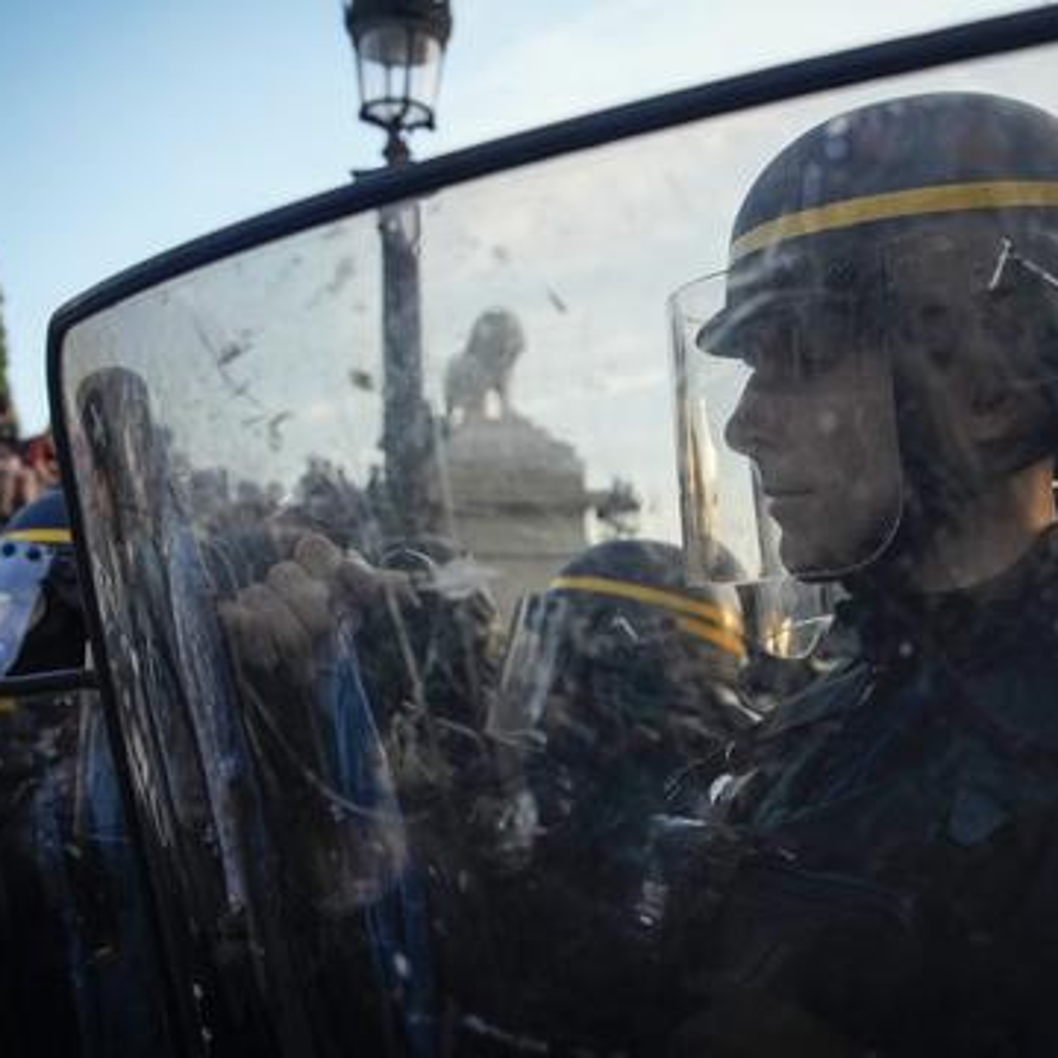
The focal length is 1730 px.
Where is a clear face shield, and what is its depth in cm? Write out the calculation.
Position in the image: (827, 404)
Opposite edges: (706, 580), (933, 233)
Span in the image = sqrt((933 - 706)^2 + (580 - 233)^2) = 415 px
True span: about 25.7 cm
Depth = focal length * true span / span in the image = 1730 * 25.7 / 415 = 107.1 cm
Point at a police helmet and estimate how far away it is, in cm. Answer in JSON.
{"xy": [965, 292], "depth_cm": 107.3}
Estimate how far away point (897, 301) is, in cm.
106.8
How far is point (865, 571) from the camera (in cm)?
108.8
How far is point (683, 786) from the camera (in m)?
1.02
